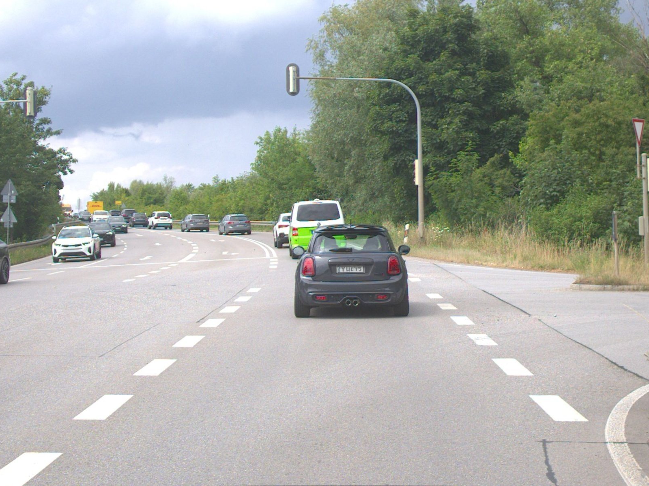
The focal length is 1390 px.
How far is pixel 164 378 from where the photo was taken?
13452mm

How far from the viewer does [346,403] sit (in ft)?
38.2

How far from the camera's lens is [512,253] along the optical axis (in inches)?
1697

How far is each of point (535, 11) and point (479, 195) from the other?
1534 centimetres

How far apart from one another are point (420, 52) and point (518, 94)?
473 cm

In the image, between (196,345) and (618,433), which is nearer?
(618,433)

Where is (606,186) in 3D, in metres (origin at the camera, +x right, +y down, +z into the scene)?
(8.66, -1.73, 42.66)

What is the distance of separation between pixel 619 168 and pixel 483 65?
51.0 ft

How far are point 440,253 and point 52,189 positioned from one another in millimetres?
39703

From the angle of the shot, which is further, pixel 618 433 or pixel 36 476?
pixel 618 433

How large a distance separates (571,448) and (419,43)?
52.8 meters

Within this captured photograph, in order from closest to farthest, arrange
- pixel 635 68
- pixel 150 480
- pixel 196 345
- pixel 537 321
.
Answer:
1. pixel 150 480
2. pixel 196 345
3. pixel 537 321
4. pixel 635 68

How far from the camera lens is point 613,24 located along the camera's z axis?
71.4m

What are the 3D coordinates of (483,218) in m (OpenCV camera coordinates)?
(5.40, -0.84, 47.05)

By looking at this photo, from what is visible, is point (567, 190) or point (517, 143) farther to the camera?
point (517, 143)

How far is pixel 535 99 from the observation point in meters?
58.1

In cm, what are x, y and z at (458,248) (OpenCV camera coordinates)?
(419, 18, 4328)

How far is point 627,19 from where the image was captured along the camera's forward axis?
68811 mm

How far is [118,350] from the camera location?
1642 centimetres

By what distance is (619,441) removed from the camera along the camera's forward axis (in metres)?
9.62

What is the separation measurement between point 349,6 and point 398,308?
56087 millimetres

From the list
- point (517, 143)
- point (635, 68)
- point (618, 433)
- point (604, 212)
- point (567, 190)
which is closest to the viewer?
point (618, 433)

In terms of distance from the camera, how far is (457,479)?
8336 mm
